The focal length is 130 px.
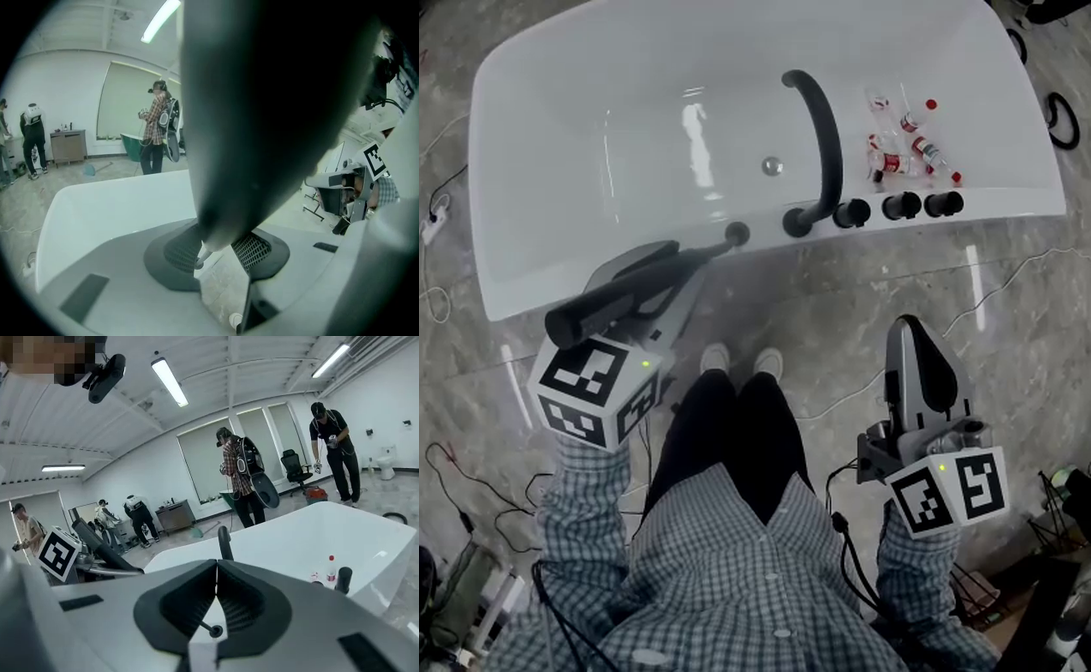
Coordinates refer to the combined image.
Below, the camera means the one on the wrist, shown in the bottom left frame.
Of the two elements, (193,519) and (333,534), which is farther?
(193,519)

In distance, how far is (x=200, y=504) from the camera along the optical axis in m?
3.549

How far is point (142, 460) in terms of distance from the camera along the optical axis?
11.175ft

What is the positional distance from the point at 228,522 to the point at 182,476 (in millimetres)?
1723

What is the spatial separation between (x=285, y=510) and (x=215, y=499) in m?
1.832

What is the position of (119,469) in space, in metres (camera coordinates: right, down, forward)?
(-2.826, -1.045, 3.507)

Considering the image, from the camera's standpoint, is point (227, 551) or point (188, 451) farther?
point (188, 451)

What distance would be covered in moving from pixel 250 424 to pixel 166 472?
2672 mm

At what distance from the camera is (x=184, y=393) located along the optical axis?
82.19 inches

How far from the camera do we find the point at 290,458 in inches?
109.92

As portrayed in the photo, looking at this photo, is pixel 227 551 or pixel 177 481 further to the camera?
pixel 177 481

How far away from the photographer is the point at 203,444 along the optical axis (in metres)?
3.292

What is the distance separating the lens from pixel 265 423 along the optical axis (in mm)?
2960

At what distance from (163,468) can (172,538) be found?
74.06 inches

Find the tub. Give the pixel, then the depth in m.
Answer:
(325, 535), 0.765 m

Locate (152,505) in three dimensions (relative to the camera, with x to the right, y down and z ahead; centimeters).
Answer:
(-169.4, 5.0, 364.9)

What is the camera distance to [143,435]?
3.053 m

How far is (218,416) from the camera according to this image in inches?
118.77
